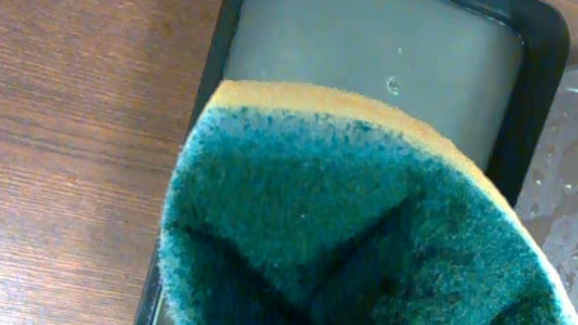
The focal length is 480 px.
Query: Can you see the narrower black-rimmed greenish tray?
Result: Yes.
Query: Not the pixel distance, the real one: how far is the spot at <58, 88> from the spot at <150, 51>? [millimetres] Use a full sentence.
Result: The straight-line distance between the spot at <58, 88> and the spot at <150, 51> is 53 mm.
